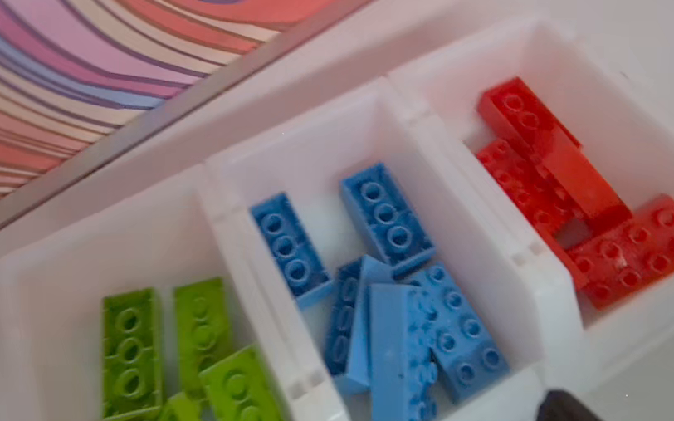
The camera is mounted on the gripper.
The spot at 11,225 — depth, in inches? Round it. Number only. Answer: 15
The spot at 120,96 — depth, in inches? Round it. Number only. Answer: 17
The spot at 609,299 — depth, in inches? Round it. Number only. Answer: 14
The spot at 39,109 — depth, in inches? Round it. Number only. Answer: 15
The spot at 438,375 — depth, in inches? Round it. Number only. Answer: 13
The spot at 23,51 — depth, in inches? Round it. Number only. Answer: 13
